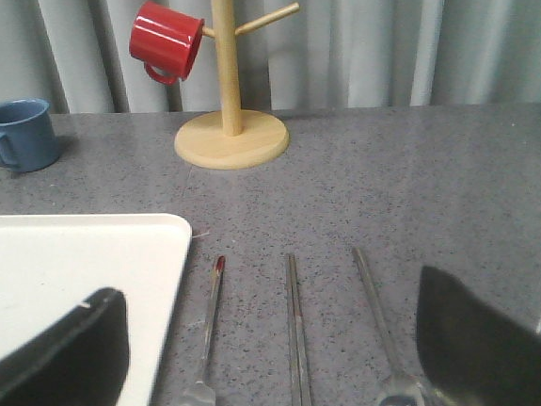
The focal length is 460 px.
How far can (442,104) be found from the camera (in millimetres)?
693

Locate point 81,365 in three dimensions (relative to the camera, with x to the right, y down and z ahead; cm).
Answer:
(-3.7, 3.1, 9.1)

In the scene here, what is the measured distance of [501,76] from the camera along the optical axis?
26.35 inches

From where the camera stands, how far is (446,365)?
0.103 metres

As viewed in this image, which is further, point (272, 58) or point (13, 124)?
point (272, 58)

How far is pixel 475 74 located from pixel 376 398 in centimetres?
52.3

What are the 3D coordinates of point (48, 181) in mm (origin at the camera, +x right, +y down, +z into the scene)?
(-255, -25, 533)

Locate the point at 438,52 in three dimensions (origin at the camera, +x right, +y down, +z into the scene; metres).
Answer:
(0.235, -0.210, 0.648)

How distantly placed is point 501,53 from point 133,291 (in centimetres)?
57.4

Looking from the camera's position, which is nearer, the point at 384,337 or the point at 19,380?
the point at 19,380

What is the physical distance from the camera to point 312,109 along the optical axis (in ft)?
2.226

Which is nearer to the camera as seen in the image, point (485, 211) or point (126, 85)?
point (485, 211)

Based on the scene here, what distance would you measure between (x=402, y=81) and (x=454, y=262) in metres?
0.349

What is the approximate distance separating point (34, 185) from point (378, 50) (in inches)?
18.36

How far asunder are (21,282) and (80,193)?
13.7 centimetres

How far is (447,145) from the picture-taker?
57.7 cm

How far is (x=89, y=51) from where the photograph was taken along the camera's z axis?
670mm

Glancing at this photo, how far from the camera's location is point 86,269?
40.9cm

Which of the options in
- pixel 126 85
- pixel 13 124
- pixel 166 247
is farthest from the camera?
pixel 126 85

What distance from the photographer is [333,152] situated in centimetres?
57.2

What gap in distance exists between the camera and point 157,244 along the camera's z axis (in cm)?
43.4

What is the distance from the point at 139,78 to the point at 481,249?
1.673 feet

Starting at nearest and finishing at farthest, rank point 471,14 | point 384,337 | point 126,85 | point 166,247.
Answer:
point 384,337
point 166,247
point 471,14
point 126,85
